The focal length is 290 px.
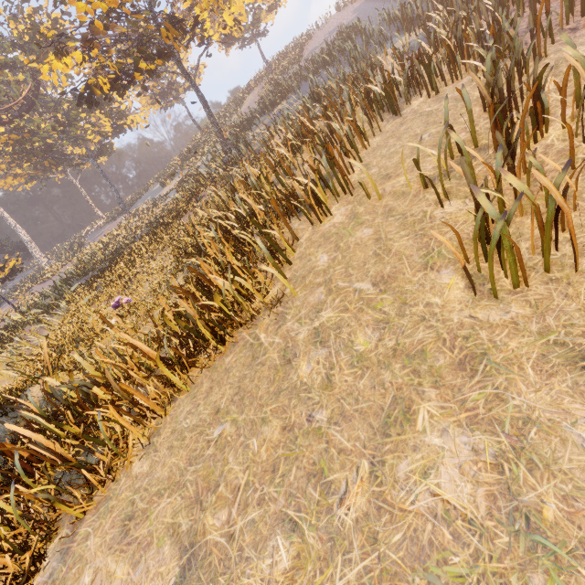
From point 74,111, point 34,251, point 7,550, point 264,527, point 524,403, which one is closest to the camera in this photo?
point 524,403

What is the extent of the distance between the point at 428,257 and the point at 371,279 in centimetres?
81

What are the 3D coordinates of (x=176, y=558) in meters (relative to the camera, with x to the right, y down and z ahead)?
(-1.16, 2.67, 2.93)

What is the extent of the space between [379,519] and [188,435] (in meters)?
2.88

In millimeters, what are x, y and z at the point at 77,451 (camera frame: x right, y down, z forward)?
(-3844, 2832, 5223)

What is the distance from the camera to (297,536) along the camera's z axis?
2506mm

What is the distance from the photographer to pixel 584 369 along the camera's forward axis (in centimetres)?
223

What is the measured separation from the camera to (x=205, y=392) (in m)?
4.69

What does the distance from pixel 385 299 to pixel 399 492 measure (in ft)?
7.16

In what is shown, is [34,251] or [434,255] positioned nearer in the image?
[434,255]

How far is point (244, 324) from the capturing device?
550 cm

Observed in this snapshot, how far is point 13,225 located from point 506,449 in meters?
60.6

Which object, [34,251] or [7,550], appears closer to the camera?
[7,550]

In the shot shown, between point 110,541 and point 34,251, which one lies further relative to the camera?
point 34,251

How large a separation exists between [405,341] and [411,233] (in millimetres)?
1998

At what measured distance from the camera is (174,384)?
16.6 ft

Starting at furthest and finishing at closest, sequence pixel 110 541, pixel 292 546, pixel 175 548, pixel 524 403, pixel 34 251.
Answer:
pixel 34 251 > pixel 110 541 > pixel 175 548 > pixel 292 546 > pixel 524 403

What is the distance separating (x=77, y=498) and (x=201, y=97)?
2076cm

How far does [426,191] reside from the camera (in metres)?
5.06

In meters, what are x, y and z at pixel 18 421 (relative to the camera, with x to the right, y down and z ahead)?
(-6.76, 3.19, 7.22)

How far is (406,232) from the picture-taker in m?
4.59

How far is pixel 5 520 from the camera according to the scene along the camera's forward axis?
442cm

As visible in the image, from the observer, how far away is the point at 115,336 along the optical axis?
30.5 feet
